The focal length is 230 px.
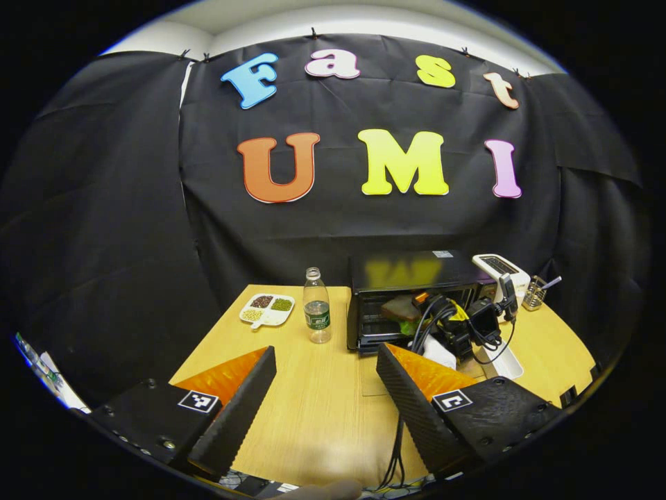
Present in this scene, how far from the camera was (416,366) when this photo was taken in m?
0.104

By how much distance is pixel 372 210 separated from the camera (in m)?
0.777

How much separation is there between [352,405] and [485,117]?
118.5 centimetres

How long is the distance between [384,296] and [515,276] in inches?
15.00

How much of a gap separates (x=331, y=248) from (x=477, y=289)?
52.9 centimetres

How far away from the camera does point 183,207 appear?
0.662 m

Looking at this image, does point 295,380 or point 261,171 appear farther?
point 261,171

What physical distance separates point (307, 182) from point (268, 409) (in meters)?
0.755

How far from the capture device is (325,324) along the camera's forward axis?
46.9 centimetres

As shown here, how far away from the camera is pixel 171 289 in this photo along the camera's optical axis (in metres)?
0.630

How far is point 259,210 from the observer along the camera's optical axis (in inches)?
29.94

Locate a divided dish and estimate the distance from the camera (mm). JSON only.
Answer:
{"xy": [268, 310], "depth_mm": 587}

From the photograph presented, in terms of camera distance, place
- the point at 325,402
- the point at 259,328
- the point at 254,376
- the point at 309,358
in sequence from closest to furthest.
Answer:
the point at 254,376 < the point at 325,402 < the point at 309,358 < the point at 259,328

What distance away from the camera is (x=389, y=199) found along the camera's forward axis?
30.27 inches

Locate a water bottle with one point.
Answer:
(318,308)

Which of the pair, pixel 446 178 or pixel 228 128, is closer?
pixel 228 128

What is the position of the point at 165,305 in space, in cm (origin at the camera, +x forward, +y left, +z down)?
(60.3, 60.0, 22.2)

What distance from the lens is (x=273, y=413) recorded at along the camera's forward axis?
28.8cm

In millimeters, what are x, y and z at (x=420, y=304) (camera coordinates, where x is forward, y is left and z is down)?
(375, -161, 113)
